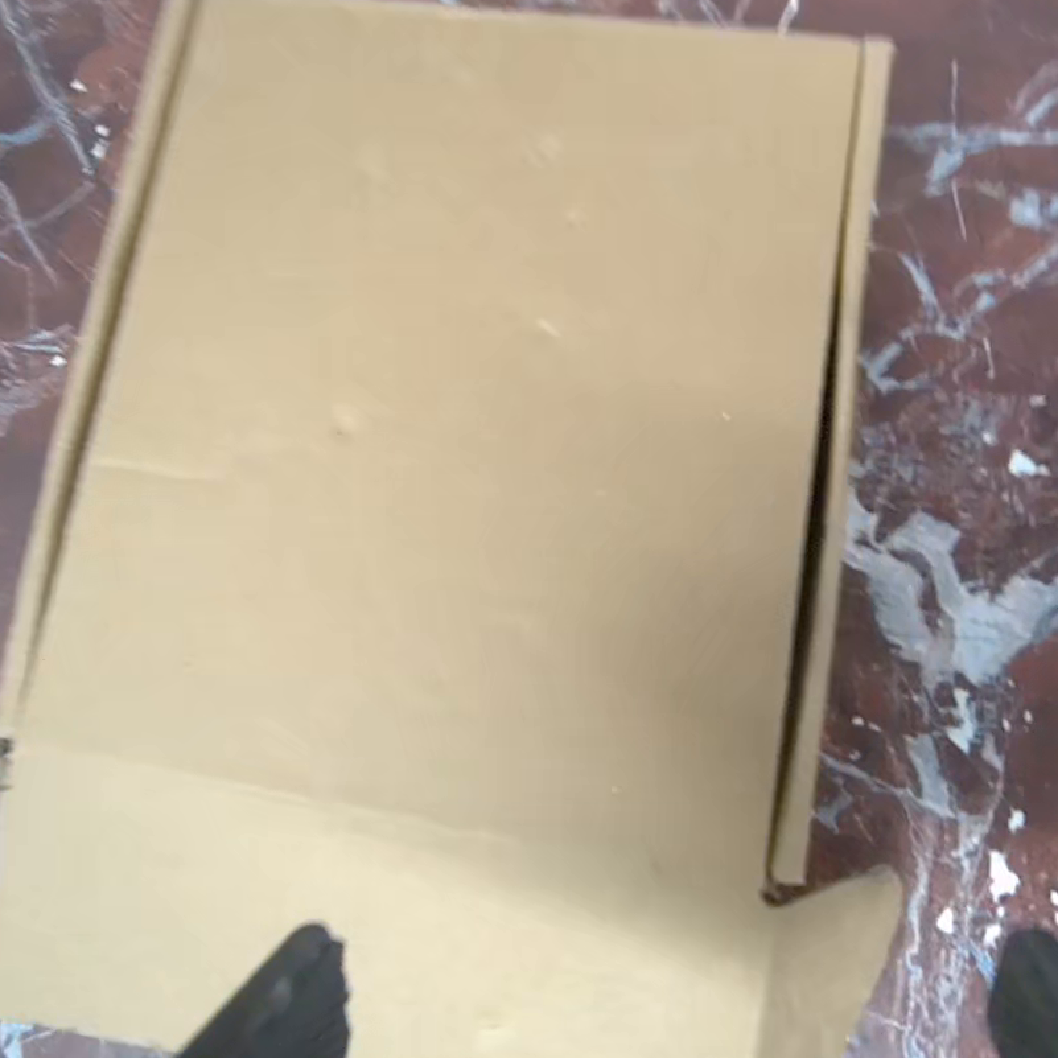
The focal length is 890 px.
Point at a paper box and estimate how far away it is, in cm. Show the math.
Position in the image: (451, 484)
Opposite edges: (29, 544), (834, 612)
Size in pixels = √((834 − 29)² + (612 − 544)²) = 808 px
Physical size ≈ 15.8 cm
Depth = focal length × physical size / size in pixels = 890 × 15.8 / 808 = 17.4 cm
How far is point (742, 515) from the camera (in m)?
0.166
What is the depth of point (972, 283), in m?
0.221
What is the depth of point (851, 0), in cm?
23.6
